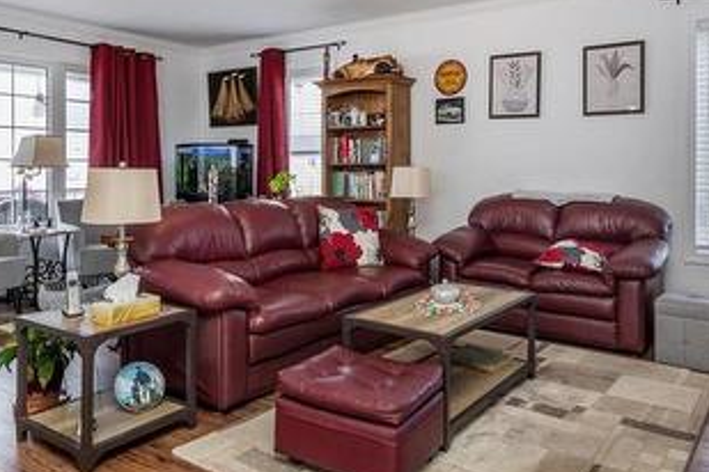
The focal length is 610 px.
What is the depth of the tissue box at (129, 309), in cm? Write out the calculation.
Endpoints: (88, 317), (162, 304)
Real size ≈ 30.0 cm
Apparent size = √((162 - 88)² + (317 - 304)²) = 75 px
Distance = focal length × real size / apparent size = 610 × 30.0 / 75 = 244.0 cm
